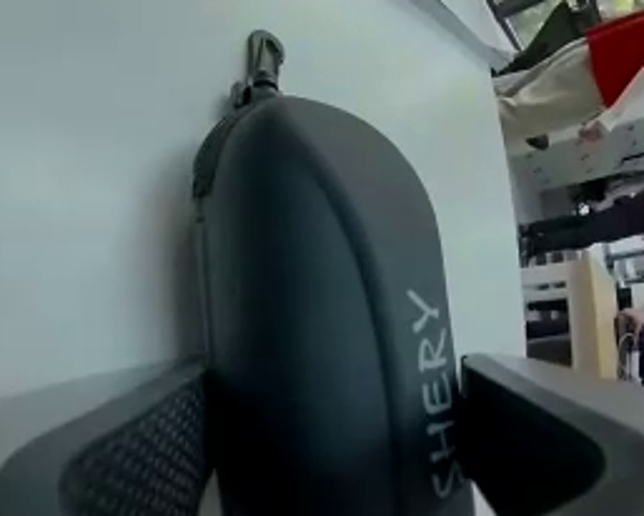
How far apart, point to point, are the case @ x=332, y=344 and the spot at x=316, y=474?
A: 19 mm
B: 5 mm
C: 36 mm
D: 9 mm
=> C
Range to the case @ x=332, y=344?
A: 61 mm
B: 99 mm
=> B
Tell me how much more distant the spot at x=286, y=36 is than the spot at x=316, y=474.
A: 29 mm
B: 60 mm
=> B
